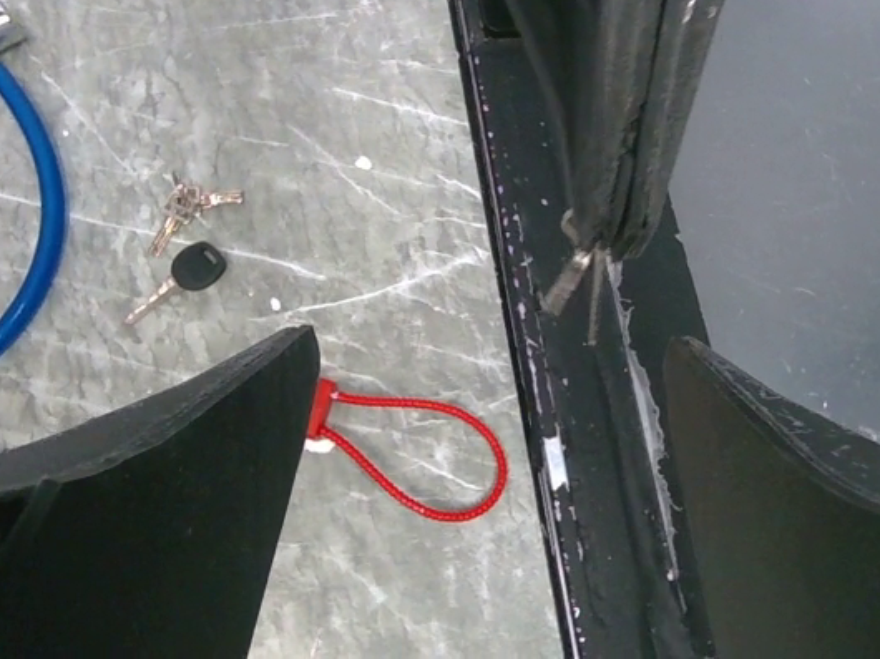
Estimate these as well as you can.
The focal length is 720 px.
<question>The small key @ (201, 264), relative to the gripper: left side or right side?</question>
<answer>left</answer>
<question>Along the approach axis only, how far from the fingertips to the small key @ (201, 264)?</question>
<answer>~0.183 metres</answer>
